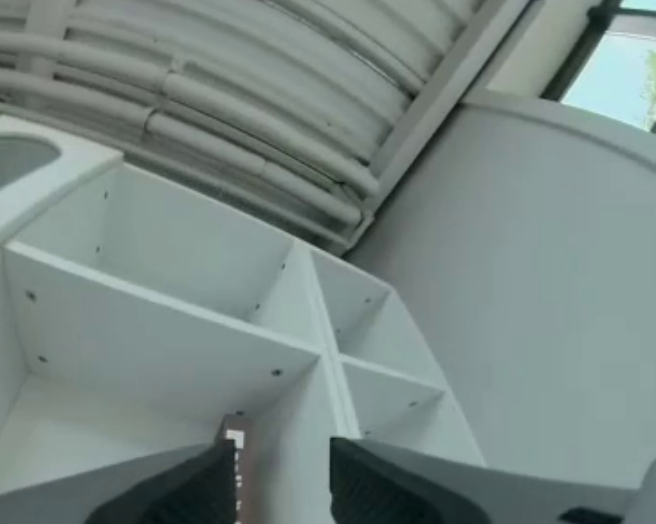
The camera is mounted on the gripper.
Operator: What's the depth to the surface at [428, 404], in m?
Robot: 0.474 m.
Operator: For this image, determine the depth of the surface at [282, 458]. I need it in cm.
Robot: 30.2 cm.
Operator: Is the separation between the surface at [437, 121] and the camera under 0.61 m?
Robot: No.
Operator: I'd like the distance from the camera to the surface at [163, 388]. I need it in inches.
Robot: 12.3 in.
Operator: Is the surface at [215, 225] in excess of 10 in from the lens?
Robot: Yes.
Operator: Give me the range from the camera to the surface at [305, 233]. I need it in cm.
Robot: 148.6 cm.
